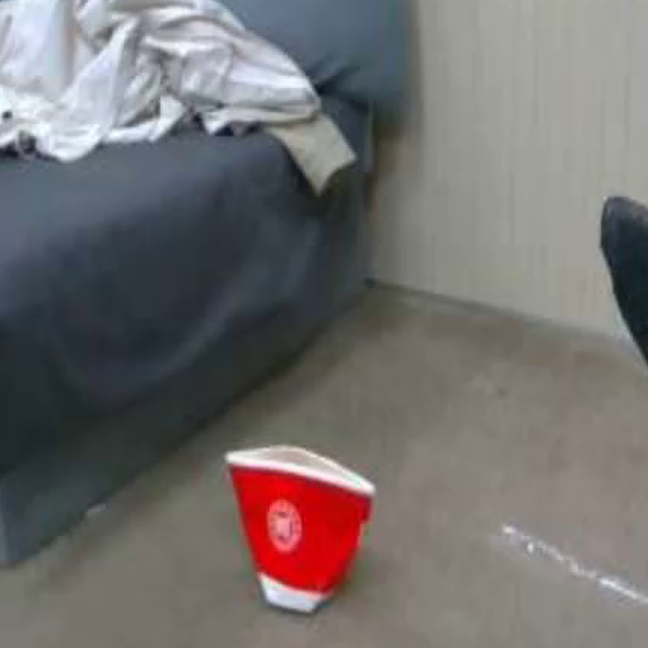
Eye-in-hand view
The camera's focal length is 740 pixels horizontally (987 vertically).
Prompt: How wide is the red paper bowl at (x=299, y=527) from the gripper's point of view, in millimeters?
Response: Roughly 131 millimeters.

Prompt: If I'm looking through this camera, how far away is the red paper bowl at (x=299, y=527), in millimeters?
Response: Roughly 704 millimeters.

